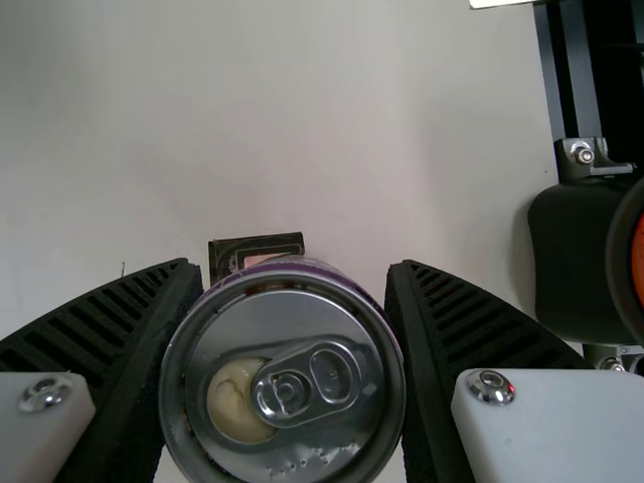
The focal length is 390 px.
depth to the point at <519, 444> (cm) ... 5.8
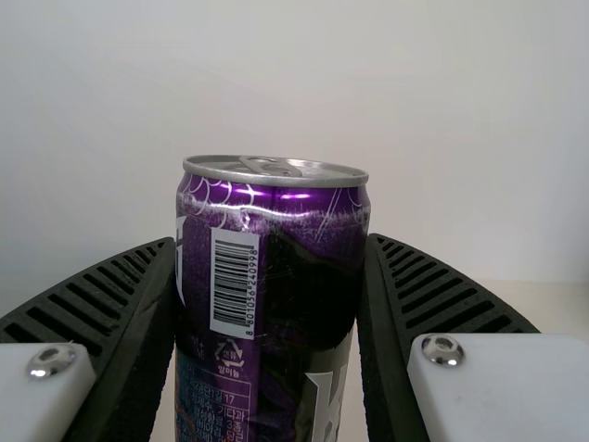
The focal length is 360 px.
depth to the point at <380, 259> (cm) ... 10.8
